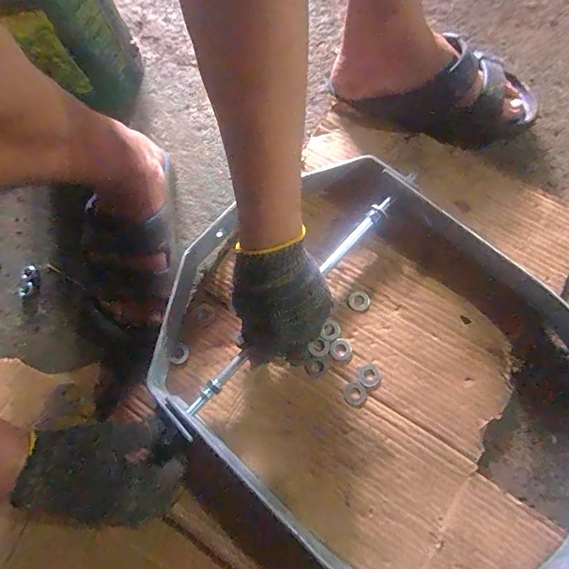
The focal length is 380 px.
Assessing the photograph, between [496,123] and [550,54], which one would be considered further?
[550,54]

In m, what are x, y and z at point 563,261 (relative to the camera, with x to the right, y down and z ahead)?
(0.349, -0.028, 0.480)

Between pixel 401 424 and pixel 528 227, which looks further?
pixel 528 227

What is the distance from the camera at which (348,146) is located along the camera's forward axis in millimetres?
538

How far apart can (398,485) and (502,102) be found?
0.485m

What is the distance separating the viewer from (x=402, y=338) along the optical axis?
1.507 feet

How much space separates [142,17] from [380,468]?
757 mm

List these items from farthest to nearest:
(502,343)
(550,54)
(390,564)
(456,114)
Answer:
1. (550,54)
2. (456,114)
3. (502,343)
4. (390,564)

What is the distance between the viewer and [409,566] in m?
0.401

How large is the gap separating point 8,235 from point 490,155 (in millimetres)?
666

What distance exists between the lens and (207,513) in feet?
1.376

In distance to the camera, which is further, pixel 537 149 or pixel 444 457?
pixel 537 149

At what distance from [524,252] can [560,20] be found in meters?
0.382

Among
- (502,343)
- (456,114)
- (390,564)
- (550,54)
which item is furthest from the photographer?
(550,54)

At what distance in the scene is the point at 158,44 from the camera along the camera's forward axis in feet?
2.020

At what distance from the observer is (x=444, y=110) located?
500mm

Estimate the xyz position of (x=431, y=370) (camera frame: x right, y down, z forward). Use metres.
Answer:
(0.172, 0.101, 0.449)

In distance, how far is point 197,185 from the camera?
1.766 ft

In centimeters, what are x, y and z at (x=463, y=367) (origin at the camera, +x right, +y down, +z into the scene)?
(20.8, 9.7, 44.7)

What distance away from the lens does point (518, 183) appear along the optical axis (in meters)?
0.510

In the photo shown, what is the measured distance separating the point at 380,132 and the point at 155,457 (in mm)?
503

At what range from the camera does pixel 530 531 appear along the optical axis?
0.410m

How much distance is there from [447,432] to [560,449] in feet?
0.425
